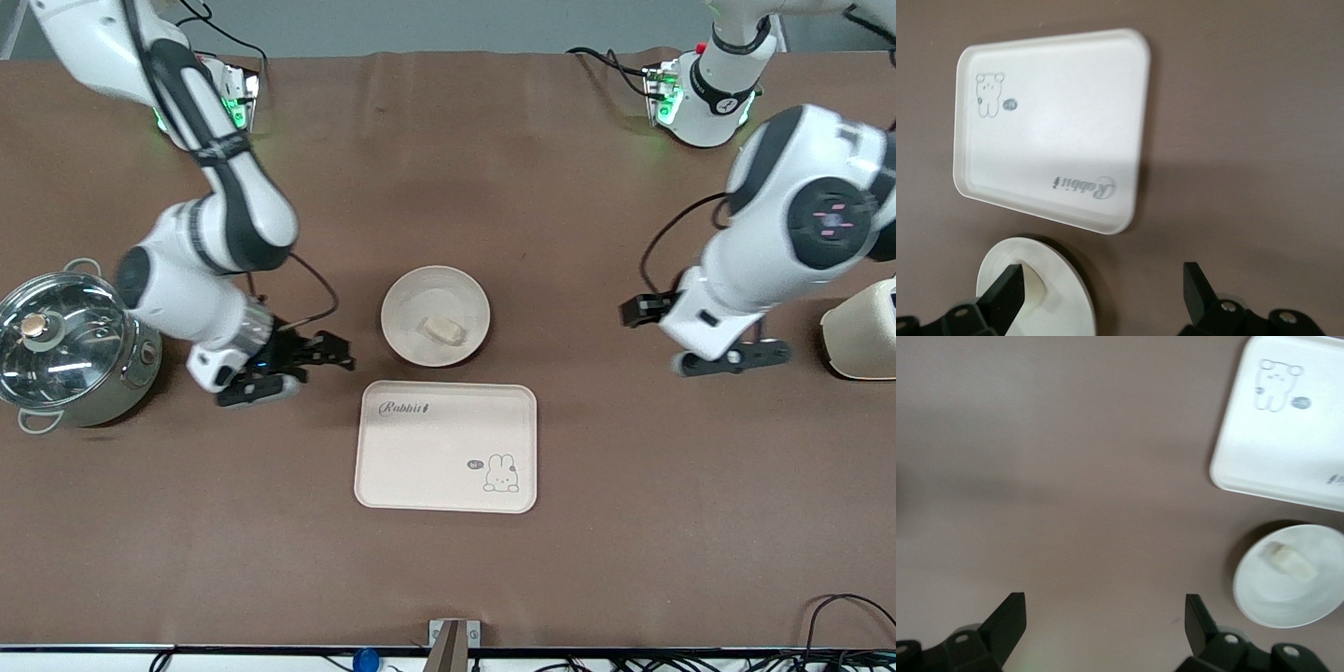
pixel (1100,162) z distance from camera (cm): 30.3
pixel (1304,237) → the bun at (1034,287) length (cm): 31.3
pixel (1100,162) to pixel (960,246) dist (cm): 29.7
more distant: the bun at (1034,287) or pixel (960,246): pixel (960,246)
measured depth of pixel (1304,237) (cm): 22.9
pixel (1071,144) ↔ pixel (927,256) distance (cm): 37.0
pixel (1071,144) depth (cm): 31.9
